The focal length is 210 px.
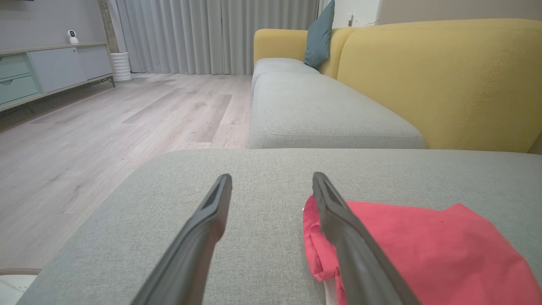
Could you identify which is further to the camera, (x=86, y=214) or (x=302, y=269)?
(x=86, y=214)

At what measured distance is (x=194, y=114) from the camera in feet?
5.688

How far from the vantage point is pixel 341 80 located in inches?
56.68

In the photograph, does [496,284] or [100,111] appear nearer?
[496,284]

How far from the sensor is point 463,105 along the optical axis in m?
0.579

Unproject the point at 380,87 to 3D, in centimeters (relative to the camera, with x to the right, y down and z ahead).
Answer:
(52.0, -35.2, 97.4)

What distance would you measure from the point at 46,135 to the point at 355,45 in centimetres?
208.2

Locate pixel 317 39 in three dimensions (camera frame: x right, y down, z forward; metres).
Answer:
(0.386, -1.022, 1.708)

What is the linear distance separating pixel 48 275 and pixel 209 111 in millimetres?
1716

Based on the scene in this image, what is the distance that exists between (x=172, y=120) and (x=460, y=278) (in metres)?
1.735

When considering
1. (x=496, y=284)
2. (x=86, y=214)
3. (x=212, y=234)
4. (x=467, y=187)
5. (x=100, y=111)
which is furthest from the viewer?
(x=100, y=111)

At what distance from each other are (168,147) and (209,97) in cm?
116.7

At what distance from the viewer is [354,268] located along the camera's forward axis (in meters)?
0.062

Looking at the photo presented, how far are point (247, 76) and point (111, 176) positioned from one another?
2.801 meters

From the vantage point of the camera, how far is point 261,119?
719 millimetres

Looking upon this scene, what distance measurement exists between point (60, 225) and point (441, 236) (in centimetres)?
106.5

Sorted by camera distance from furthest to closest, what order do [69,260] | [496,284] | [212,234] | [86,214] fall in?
1. [86,214]
2. [69,260]
3. [496,284]
4. [212,234]

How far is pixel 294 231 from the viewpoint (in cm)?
25.1

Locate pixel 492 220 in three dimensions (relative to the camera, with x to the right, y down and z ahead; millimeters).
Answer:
(299, 80, 264)

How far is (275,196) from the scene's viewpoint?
30.5 cm

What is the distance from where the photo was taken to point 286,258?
0.222 meters

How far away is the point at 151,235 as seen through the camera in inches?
9.78
